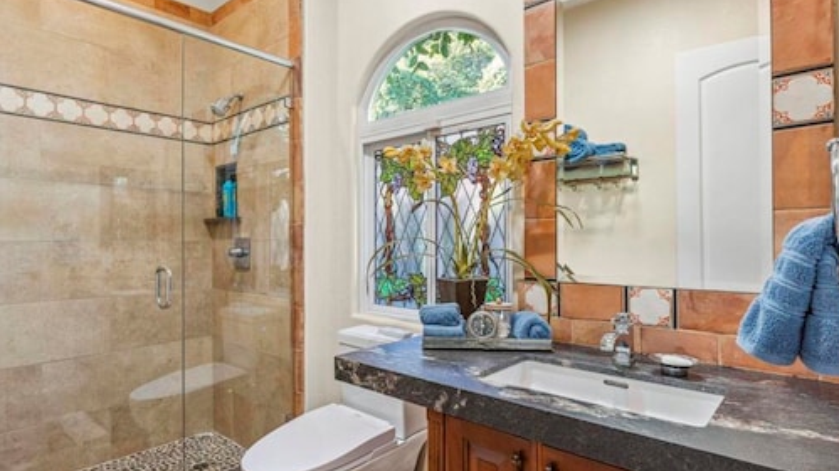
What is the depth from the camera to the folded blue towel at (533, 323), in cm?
145.1
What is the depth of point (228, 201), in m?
2.568
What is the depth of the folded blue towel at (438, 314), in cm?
149.6
